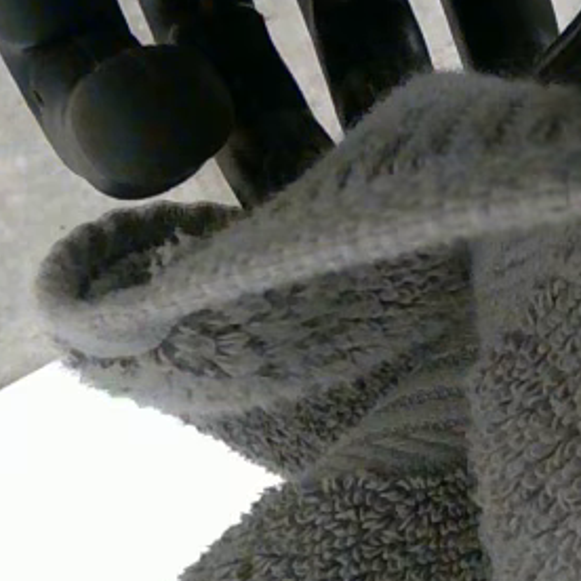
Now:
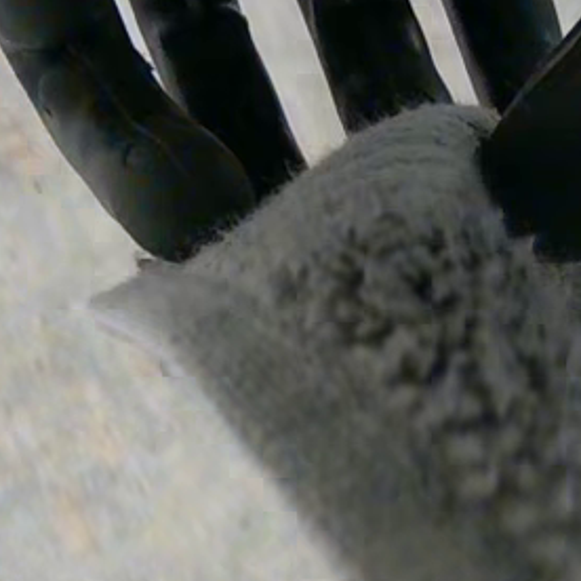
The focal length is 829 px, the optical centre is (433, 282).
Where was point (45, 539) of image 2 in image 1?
out of view
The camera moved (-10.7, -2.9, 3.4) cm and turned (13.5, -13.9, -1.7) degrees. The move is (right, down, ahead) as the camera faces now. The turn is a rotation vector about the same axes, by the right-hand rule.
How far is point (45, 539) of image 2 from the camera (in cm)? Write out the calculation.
In image 1: out of view, so can't triangulate
Depth ≈ 56.0 cm
